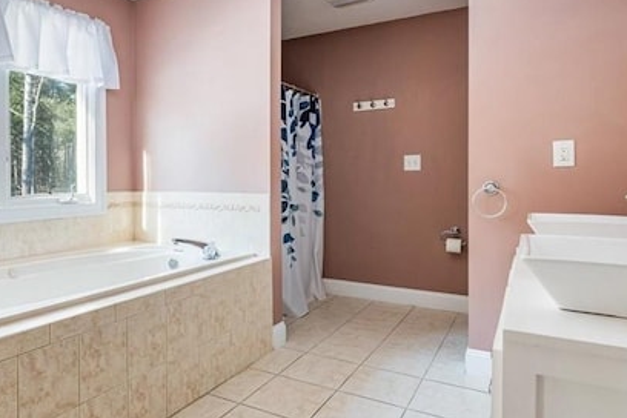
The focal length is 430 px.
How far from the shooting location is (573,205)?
2119 mm

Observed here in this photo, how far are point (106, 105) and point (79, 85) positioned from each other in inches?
8.3

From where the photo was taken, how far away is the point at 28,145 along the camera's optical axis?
7.87 ft

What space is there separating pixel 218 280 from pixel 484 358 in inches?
55.7

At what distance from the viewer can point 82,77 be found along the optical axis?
8.43 feet

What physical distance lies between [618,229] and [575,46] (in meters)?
0.95

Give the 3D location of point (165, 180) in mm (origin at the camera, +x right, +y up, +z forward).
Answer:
(-1036, 202, 2942)

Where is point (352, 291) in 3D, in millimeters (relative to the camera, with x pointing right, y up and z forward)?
(319, -685, 3756)

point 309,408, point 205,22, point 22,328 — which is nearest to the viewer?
point 22,328

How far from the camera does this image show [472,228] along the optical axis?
2335 millimetres

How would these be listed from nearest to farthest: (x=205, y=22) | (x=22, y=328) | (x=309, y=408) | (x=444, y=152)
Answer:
(x=22, y=328)
(x=309, y=408)
(x=205, y=22)
(x=444, y=152)

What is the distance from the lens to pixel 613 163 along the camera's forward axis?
2.04 meters

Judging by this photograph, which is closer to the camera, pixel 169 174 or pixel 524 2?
pixel 524 2

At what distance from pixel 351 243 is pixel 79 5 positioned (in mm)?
2669

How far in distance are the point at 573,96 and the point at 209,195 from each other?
205 cm

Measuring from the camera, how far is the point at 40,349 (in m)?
1.36

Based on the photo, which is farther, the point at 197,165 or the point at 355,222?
the point at 355,222

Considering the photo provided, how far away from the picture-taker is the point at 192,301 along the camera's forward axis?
1989mm

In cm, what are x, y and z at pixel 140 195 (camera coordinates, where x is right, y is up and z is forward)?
(-126, 10, 306)

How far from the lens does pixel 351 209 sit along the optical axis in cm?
375

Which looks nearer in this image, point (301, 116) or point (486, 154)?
point (486, 154)

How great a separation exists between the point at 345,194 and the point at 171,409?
230 cm

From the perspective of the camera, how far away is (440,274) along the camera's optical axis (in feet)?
11.3
